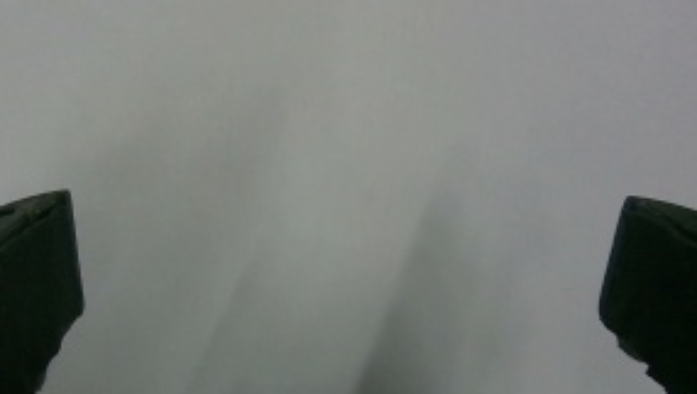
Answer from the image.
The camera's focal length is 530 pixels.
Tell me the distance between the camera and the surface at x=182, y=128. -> 15.7 centimeters
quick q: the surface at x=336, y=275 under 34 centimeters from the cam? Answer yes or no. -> yes
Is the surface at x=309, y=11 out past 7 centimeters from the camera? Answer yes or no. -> yes
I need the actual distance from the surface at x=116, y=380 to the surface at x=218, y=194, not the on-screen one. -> 5.6 centimeters
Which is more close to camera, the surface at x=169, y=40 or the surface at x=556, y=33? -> the surface at x=169, y=40
